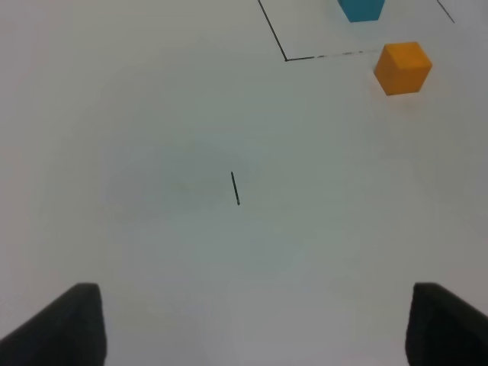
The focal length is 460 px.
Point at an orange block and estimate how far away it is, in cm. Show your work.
Pixel: (404, 66)
Endpoints: (374, 71), (432, 64)
Span in pixels = √((432 - 374)² + (71 - 64)²) = 58 px
Actual span ≈ 6.4 cm
Distance = focal length × actual span / span in pixels = 460 × 6.4 / 58 = 50.8 cm
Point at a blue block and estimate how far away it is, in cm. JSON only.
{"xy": [358, 11], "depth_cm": 58.1}
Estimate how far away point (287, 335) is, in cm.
35.9
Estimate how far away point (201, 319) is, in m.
0.362
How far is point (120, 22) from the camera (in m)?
0.565
